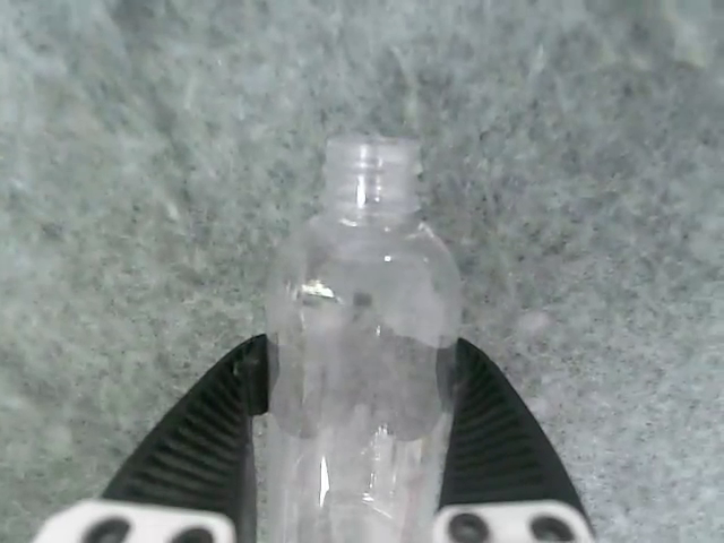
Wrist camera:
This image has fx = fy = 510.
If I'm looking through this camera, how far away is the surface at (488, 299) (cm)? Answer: 13.1
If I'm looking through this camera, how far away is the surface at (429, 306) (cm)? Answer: 12.2
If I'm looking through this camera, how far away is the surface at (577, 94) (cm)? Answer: 11.4
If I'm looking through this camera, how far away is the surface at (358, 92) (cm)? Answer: 11.1
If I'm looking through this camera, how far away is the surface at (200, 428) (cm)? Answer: 9.8
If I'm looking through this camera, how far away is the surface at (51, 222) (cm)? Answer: 11.9
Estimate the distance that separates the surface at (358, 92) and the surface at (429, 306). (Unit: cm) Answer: 5.1
